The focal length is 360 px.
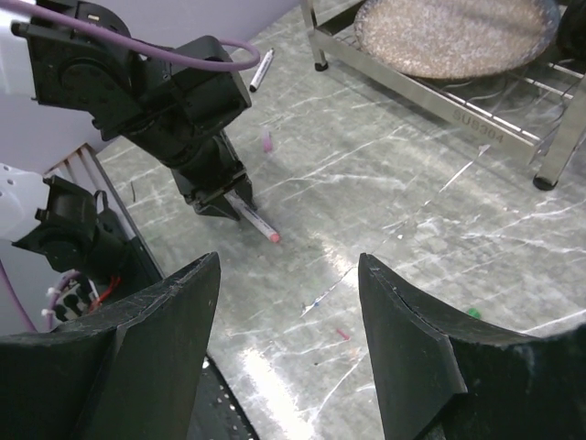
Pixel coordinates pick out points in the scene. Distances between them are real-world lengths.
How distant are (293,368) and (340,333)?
62mm

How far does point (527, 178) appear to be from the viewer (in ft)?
1.36

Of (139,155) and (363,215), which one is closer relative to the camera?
(363,215)

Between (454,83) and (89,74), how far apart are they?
0.42 metres

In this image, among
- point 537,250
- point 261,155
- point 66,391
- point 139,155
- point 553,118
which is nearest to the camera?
point 66,391

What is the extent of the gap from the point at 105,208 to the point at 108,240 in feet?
0.39

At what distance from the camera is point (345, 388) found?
0.36 m

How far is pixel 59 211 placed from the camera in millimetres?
392

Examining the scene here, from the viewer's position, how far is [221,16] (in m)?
0.68

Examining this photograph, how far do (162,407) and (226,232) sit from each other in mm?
410

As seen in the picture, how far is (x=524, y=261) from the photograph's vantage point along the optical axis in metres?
0.37

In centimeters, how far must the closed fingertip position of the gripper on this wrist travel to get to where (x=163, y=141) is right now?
24.3

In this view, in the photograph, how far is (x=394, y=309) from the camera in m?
0.09

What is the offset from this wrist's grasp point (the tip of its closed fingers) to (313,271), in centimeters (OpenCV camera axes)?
(2.2, 4.6, 28.0)

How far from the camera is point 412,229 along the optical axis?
42.2 cm

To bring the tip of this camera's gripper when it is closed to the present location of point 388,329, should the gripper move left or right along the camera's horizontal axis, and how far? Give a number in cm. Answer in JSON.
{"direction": "right", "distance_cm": 2.9}

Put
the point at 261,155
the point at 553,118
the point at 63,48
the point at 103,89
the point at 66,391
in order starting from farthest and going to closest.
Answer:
the point at 261,155 > the point at 553,118 > the point at 103,89 > the point at 63,48 > the point at 66,391

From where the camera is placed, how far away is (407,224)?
427mm

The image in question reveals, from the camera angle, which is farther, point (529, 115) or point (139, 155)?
point (139, 155)

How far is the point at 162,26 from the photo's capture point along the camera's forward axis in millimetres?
635

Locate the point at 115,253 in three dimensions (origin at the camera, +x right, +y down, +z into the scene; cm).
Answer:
(-24.7, 4.8, 48.1)

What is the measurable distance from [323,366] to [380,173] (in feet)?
0.81

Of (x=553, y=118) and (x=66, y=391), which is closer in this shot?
(x=66, y=391)

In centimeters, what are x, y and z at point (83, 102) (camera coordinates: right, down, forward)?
(-16.7, -8.9, 27.5)

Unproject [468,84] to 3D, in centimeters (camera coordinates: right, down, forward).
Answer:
(22.6, -17.9, 47.9)

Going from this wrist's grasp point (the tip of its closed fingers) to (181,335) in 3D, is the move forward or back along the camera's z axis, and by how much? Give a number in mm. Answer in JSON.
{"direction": "back", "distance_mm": 47}

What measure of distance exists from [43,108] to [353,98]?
1.710 ft
